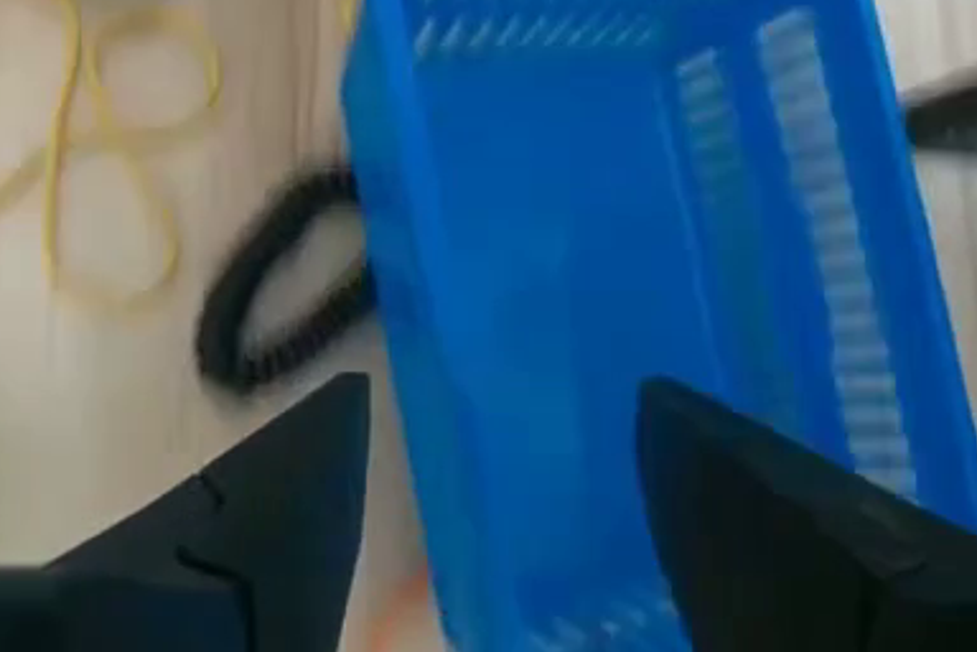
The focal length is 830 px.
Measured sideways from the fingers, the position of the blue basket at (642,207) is 0.040 m right.
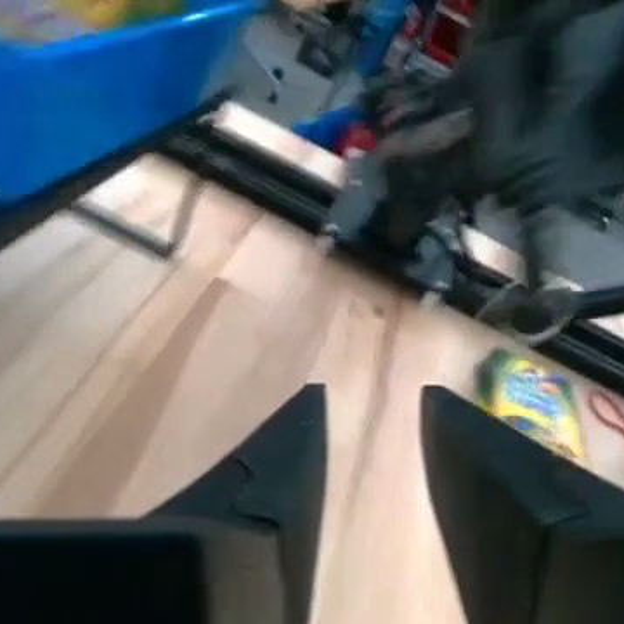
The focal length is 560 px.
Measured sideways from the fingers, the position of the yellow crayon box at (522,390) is 0.139 m right.
